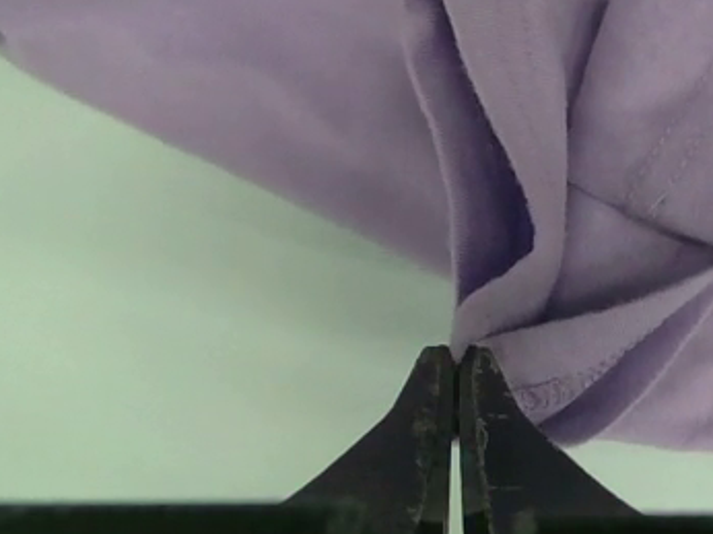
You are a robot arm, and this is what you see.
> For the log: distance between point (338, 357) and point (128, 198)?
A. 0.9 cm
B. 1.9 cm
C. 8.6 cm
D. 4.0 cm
C
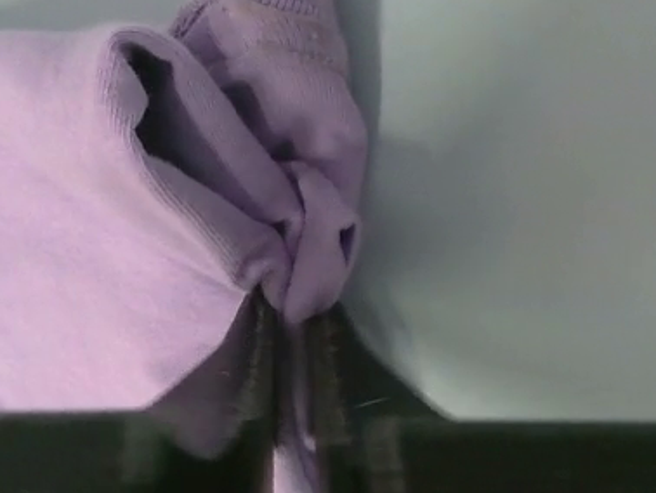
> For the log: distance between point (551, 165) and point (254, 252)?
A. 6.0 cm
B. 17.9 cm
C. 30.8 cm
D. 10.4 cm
A
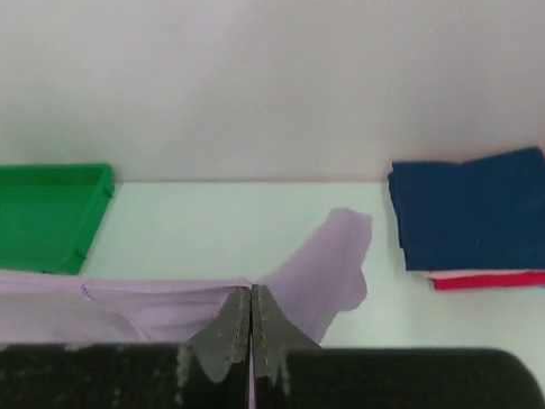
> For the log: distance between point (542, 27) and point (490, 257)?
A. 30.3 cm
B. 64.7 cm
A
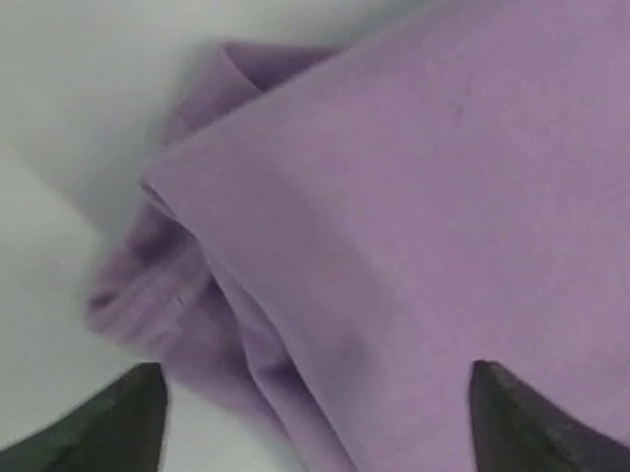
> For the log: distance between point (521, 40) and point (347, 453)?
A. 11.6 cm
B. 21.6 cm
A
